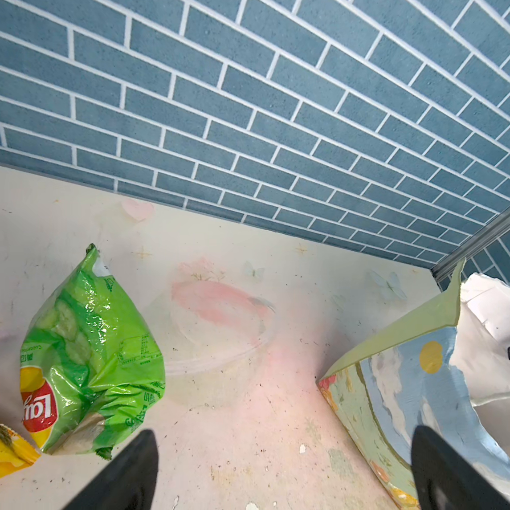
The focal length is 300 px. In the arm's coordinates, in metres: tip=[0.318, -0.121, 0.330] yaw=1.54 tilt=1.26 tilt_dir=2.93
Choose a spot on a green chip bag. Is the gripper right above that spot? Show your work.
Green chip bag: pixel (89, 346)
Where the gripper would land: below the image
Gap right in the image ≈ -0.087 m
Gap up in the image ≈ 0.100 m
Image right, in the arm's axes = (cos(yaw), sin(yaw)) = (cos(1.54), sin(1.54)) = (0.031, 1.000)
Image up, in the arm's axes = (-sin(yaw), cos(yaw)) = (-1.000, 0.031)
Move = gap right · image right + gap up · image up = -0.087 · (0.031, 1.000) + 0.100 · (-1.000, 0.031) = (-0.103, -0.084) m
Target = tip + move = (0.318, -0.121) + (-0.103, -0.084) = (0.215, -0.205) m
Length of the move = √((-0.103)² + (-0.084)²) = 0.133 m
Lined up (within 0.02 m)? 0.133 ≥ 0.02, so no
